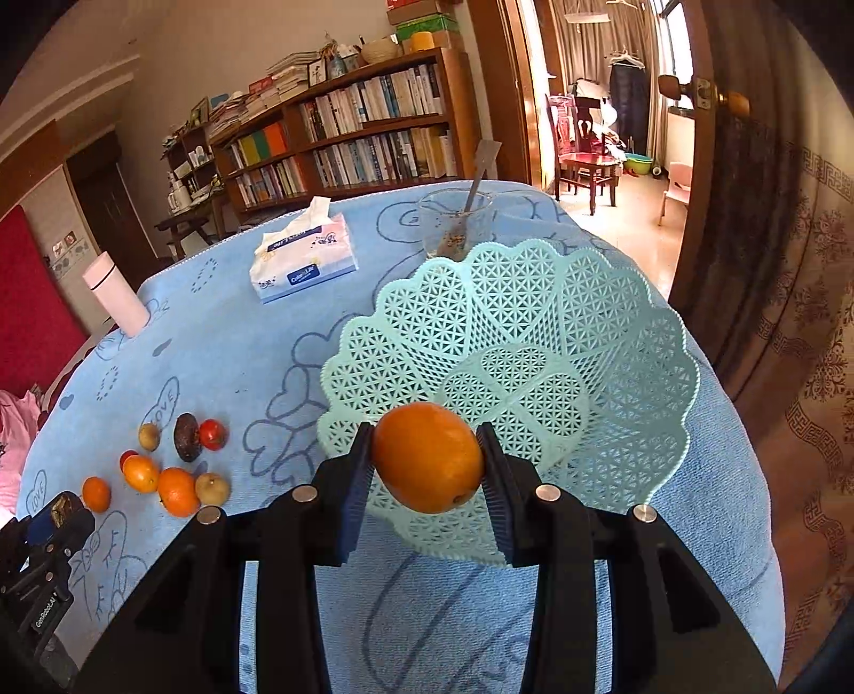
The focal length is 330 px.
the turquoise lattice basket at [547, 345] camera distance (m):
0.225
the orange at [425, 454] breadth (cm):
3.4
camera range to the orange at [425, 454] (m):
0.098
